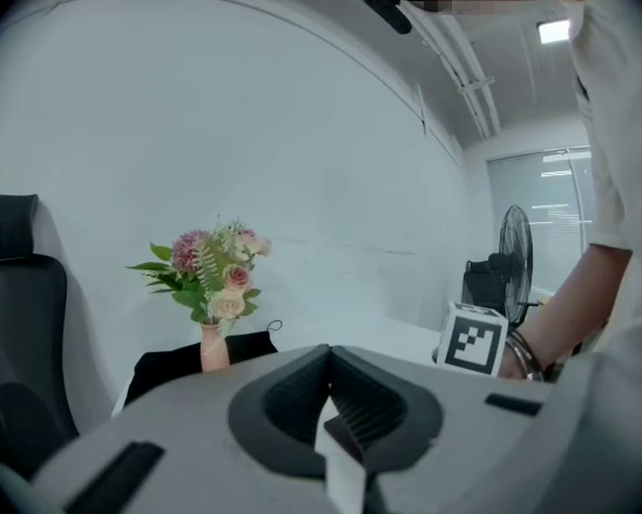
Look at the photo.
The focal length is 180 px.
(1) Can you tell how far pixel (203, 264) is from the camera in metres? Digits only.
Solution: 0.189
(2) How far is pixel (468, 224) from pixel (203, 264) in metres? Digits only.
Solution: 2.681
(3) How far is pixel (184, 268) from me, looking through this camera in metres? Digits only.
Solution: 0.212
